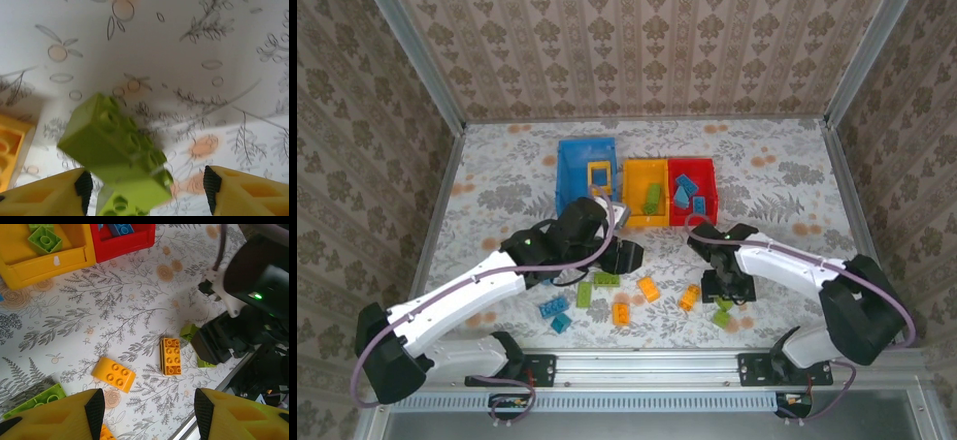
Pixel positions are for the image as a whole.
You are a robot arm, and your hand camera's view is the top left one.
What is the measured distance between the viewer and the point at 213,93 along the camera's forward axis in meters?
0.104

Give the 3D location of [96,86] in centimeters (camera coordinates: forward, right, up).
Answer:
(9.4, -2.6, 1.2)

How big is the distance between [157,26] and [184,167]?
0.098 metres

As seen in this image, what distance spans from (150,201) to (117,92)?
6.2cm

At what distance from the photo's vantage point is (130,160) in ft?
0.254

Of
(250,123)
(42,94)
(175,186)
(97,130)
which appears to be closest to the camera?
(97,130)

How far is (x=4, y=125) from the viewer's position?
79mm

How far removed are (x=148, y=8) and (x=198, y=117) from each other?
6.8cm

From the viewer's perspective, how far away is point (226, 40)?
0.296 ft

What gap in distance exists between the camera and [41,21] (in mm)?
77

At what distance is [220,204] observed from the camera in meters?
0.075

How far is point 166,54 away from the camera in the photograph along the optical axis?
3.54 inches

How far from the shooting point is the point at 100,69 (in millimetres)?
90

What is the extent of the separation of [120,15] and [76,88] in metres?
0.043

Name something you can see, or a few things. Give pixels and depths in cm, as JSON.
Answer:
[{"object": "green brick", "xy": [117, 148], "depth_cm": 7.4}]

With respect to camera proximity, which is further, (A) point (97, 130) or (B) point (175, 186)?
(B) point (175, 186)

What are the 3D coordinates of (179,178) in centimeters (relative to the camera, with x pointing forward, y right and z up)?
(13.6, 2.6, -5.5)

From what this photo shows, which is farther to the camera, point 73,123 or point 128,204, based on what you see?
point 128,204
